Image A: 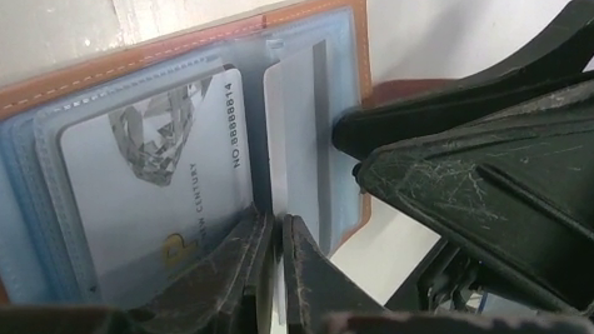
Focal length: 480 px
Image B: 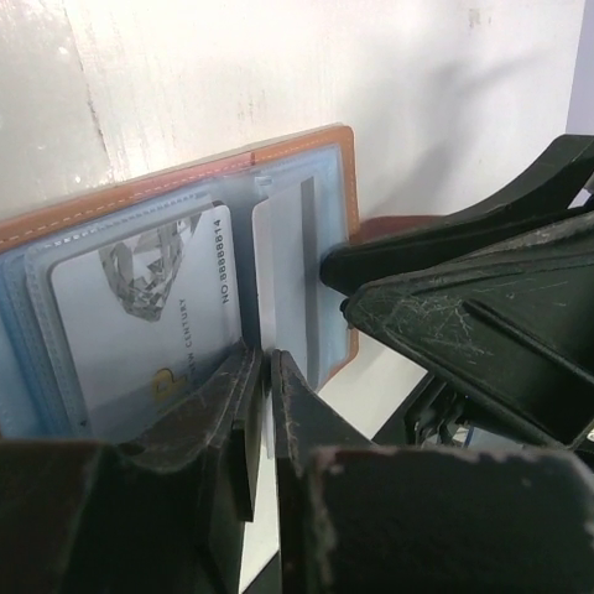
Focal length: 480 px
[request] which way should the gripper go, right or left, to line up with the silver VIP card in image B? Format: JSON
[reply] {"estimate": "left"}
